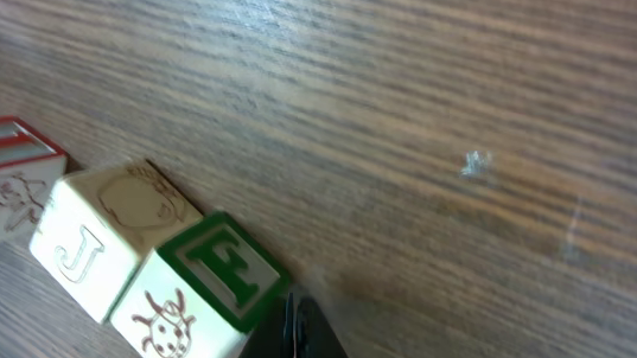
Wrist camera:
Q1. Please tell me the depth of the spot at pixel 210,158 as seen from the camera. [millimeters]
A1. 112 millimeters

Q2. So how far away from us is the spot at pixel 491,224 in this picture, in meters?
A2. 0.092 meters

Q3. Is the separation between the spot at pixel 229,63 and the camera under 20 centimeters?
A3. Yep

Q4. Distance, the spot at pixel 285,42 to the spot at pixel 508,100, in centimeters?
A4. 5.4 centimeters

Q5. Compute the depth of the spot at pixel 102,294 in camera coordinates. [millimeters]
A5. 100 millimeters

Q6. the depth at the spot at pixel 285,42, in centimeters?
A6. 9.7 centimeters

